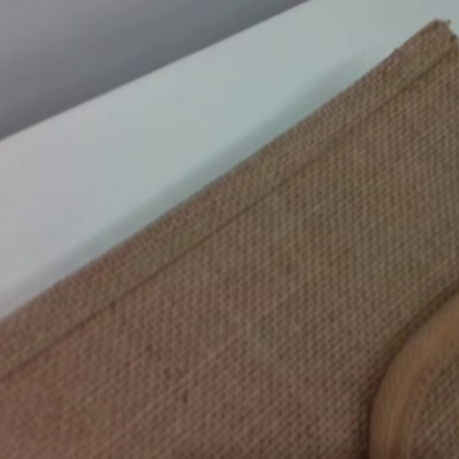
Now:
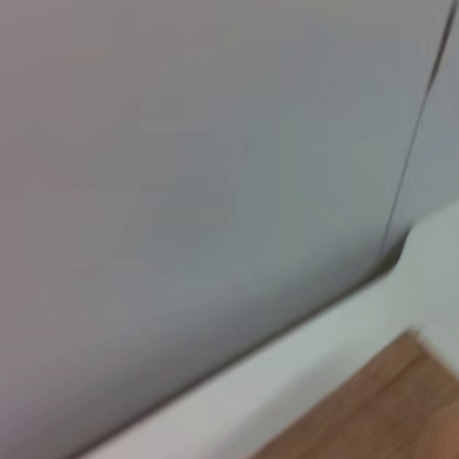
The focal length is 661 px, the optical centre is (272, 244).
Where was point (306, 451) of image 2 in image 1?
[281, 150]
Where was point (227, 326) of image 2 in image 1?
[182, 40]
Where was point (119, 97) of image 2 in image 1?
out of view
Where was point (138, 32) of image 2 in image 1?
out of view
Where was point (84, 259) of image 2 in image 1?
out of view
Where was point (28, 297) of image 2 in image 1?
out of view
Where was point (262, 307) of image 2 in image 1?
[224, 20]
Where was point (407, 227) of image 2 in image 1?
out of view
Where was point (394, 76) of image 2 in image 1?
out of view
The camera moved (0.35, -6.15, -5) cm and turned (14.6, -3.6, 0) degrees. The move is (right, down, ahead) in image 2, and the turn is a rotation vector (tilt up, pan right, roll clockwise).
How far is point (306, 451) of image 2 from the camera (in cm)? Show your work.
Match in image 1: (281, 150)
Lens distortion: small
Corrected for the turn = (281, 150) rotated by (-14.6, 3.6, 0) degrees = (323, 319)
Parallax in y = 319 − 451 = -132 px
Pixels from centre = 319 − 244 = 75 px
Depth = (focal length × move down − pixels from centre × move ahead) ÷ parallax = (661 × (-6.15) − 75 × (-5)) ÷ (-132) = (-4065.15 − (-375)) ÷ (-132) = -3690.15 ÷ (-132) = 28.0 cm
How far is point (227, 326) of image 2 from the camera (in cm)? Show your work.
Match in image 1: (182, 40)
Lens distortion: small
Corrected for the turn = (182, 40) rotated by (-14.6, 3.6, 0) degrees = (227, 215)
Parallax in y = 215 − 326 = -111 px
Pixels from centre = 215 − 244 = -29 px
Depth = (focal length × move down − pixels from centre × move ahead) ÷ parallax = (661 × (-6.15) − (-29) × (-5)) ÷ (-111) = (-4065.15 − 145) ÷ (-111) = -4210.15 ÷ (-111) = 37.9 cm
